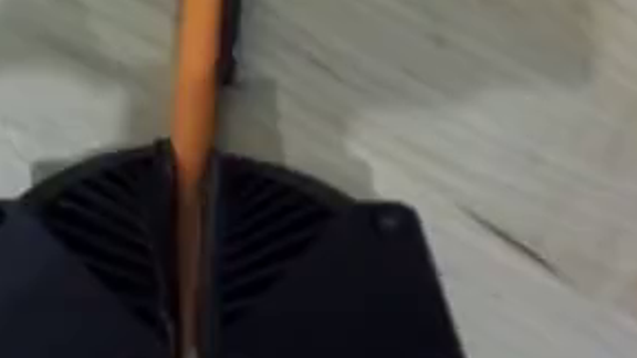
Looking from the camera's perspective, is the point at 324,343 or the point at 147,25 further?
the point at 147,25

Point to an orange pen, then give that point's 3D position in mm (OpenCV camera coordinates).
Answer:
[193, 67], at (-30, -27, 193)

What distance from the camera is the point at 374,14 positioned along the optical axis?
0.213 m

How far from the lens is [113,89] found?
0.659 feet

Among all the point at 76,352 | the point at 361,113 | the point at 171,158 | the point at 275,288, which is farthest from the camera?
the point at 361,113

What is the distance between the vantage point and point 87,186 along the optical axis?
18.0 centimetres

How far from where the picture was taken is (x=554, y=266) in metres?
0.233

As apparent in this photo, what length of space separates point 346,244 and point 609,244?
0.097m

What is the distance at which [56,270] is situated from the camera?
0.520 ft

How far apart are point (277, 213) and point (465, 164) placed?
2.60 inches

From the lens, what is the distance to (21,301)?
0.491 feet

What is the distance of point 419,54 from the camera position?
0.712ft

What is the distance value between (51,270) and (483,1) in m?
0.131

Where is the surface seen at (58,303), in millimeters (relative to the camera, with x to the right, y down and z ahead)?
(-49, 24, 150)

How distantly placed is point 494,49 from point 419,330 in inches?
3.86

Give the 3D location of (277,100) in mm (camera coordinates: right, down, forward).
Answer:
(-11, -20, 210)

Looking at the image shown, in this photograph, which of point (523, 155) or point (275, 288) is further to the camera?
point (523, 155)

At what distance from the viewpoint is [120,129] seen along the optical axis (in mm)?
203
